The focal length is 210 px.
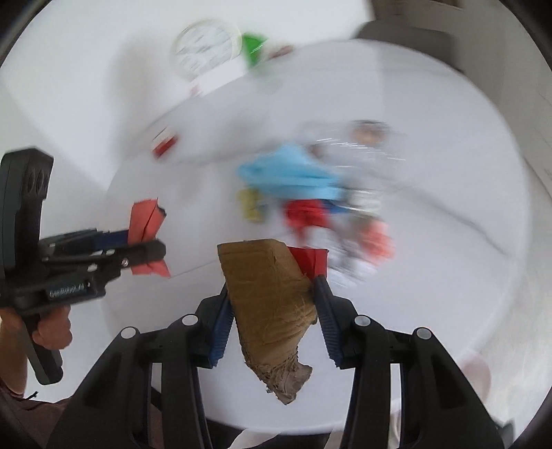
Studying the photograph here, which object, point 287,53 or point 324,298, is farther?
point 287,53

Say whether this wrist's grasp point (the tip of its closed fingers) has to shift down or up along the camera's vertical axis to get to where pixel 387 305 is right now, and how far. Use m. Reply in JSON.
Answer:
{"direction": "down", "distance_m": 0.045}

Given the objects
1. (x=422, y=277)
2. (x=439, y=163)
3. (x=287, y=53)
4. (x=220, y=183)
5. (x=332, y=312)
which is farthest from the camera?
(x=287, y=53)

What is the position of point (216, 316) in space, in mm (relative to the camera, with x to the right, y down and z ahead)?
(-25, 38, 83)

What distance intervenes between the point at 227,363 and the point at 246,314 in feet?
0.584

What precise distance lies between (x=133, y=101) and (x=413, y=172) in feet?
3.209

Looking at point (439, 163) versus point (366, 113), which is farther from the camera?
point (366, 113)

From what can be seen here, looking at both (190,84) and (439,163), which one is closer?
(439,163)

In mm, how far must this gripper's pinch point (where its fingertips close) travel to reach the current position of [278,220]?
161

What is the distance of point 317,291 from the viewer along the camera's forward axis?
0.102 meters

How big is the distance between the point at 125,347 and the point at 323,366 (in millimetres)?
195

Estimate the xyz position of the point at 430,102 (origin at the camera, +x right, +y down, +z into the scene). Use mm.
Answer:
(316, -255, 293)

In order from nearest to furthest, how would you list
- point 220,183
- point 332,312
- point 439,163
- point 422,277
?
point 332,312, point 422,277, point 439,163, point 220,183

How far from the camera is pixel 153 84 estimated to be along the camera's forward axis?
0.604 meters

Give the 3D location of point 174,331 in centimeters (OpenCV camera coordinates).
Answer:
(-3.8, 3.9, 6.7)

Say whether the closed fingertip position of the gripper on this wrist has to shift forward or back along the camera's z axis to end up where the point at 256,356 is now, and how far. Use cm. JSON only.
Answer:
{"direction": "back", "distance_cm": 4.0}

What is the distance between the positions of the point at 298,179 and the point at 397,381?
9.62 inches

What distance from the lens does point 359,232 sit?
223 millimetres

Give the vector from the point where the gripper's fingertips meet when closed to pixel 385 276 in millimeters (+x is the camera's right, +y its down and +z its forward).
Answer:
(118, 17, 76)

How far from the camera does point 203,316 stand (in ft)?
0.271

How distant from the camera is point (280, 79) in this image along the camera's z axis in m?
0.506

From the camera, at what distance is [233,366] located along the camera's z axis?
212 millimetres

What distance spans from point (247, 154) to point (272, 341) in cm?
34.2

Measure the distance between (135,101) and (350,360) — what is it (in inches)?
39.65

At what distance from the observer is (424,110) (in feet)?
0.942

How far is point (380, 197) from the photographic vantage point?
9.76 inches

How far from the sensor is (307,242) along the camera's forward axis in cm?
22.3
